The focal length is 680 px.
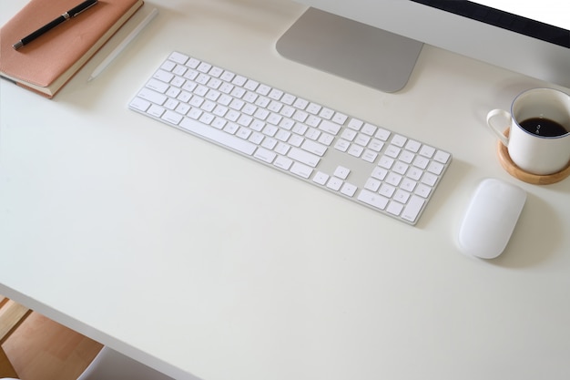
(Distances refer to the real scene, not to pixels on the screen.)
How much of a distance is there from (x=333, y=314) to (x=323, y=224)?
121mm

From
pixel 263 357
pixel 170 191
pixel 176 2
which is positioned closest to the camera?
pixel 263 357

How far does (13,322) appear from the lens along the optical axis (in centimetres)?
102

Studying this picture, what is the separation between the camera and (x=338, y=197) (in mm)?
856

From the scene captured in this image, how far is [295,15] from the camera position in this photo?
1.05 meters

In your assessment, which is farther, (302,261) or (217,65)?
(217,65)

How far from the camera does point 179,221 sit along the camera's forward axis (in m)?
0.84

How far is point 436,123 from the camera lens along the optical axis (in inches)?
36.2

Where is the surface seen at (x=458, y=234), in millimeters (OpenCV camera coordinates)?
(211, 54, 823)

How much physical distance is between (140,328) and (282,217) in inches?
8.5

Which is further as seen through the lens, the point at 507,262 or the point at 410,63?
the point at 410,63

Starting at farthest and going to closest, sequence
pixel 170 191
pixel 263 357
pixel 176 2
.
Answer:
1. pixel 176 2
2. pixel 170 191
3. pixel 263 357

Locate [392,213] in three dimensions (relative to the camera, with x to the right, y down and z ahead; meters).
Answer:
(0.13, 0.03, 0.83)

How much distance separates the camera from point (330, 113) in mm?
925

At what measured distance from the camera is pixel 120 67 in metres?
1.00

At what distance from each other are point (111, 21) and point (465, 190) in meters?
0.57

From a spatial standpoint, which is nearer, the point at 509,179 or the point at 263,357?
the point at 263,357

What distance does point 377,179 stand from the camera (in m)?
0.86

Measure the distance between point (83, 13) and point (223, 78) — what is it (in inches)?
9.8

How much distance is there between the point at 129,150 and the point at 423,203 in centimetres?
39

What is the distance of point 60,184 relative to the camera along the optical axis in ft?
2.88

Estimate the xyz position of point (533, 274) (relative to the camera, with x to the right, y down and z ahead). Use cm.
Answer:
(29, 10, 79)

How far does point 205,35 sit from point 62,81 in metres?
0.22
